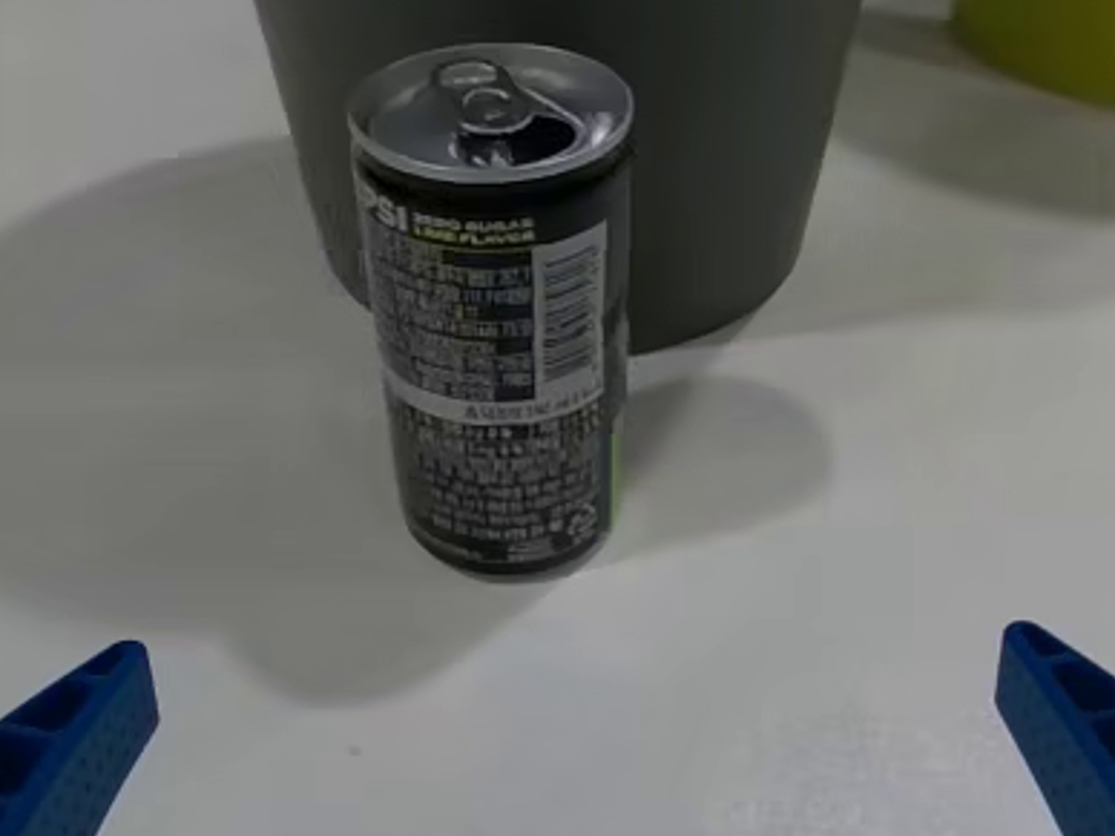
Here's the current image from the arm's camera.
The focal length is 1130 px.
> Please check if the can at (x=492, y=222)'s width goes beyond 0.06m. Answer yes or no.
No.
